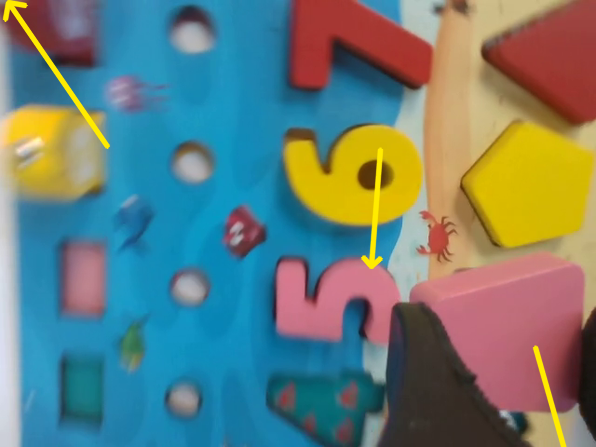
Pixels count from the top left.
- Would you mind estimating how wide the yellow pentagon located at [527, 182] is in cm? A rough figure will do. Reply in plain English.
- The true width of the yellow pentagon located at [527, 182] is 3 cm.
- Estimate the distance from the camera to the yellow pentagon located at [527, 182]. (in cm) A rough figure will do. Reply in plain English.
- The photo places the yellow pentagon located at [527, 182] at a depth of 16 cm.
